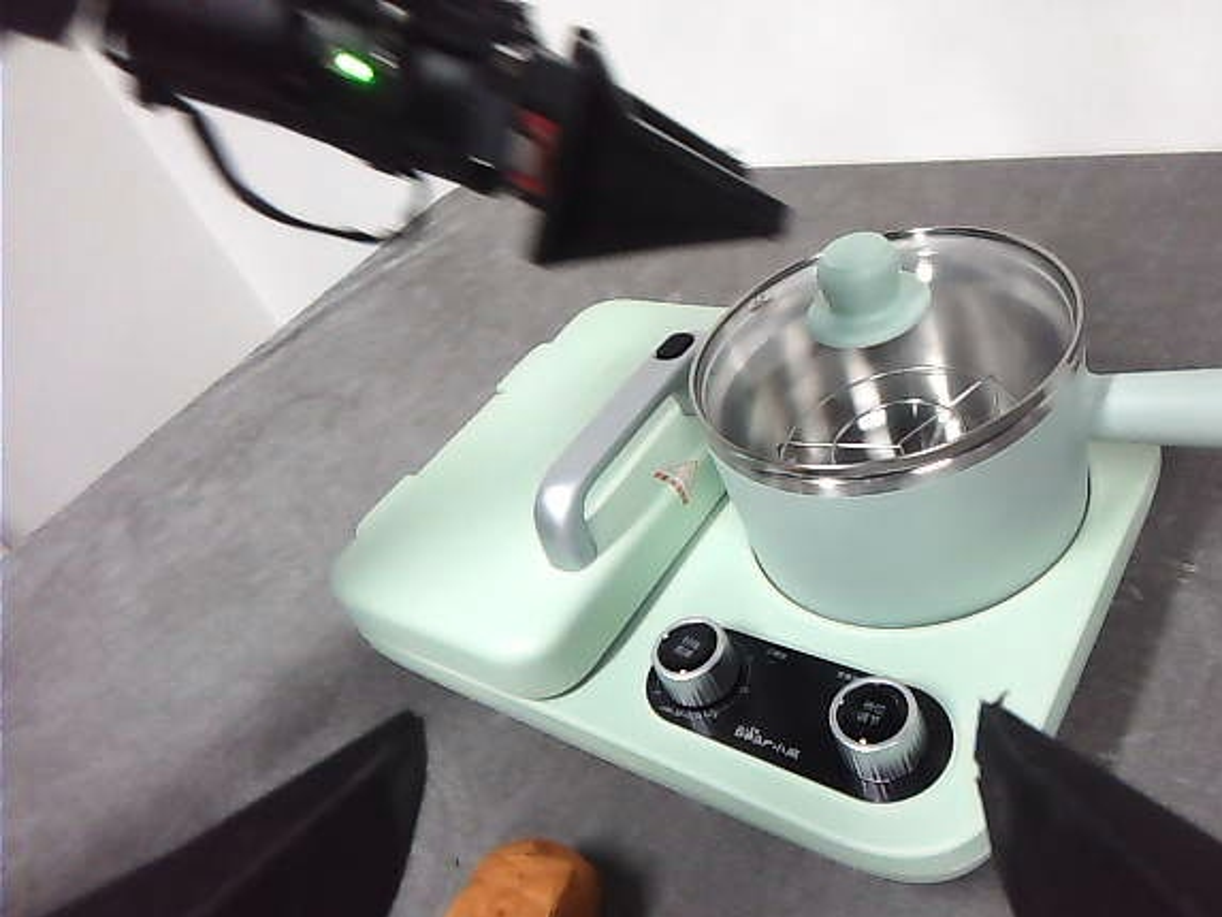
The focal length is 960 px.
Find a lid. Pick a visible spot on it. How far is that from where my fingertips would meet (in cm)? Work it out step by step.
Where the fingertips would meet: pixel (707, 739), depth ≈ 12.3 cm
Lid: pixel (879, 361), depth ≈ 38.1 cm
Ahead = object depth - fingertip depth = 38.1 - 12.3 = 25.8 cm
Right of the fingertips ≈ 7.0 cm
Down from the fingertips ≈ -8.8 cm
Total distance = √(ahead² + right² + down²) = √(25.8² + 7.0² + (-8.8)²) = 28.1 cm
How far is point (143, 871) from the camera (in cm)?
8.4
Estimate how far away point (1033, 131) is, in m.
0.725
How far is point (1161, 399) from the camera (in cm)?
35.6
